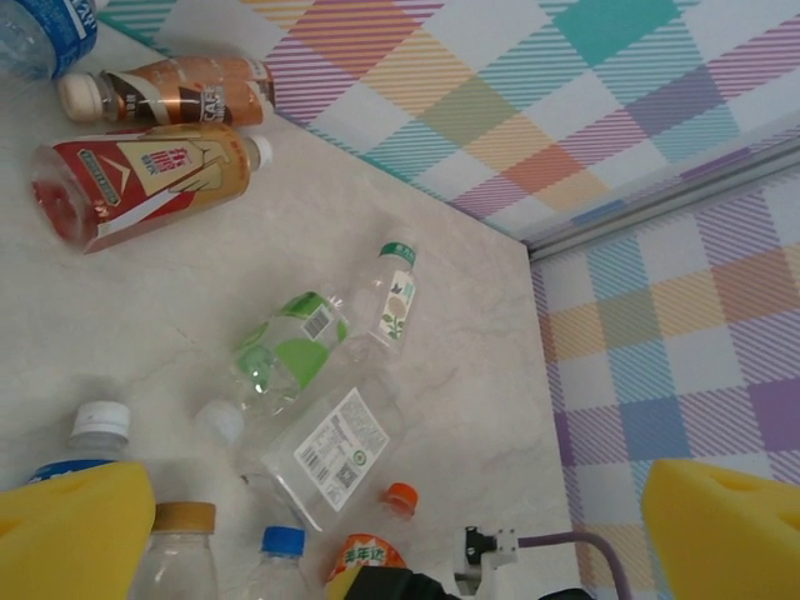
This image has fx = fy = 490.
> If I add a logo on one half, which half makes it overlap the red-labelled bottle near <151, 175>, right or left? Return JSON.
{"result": "left"}
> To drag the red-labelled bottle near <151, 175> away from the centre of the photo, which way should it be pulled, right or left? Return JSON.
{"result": "left"}
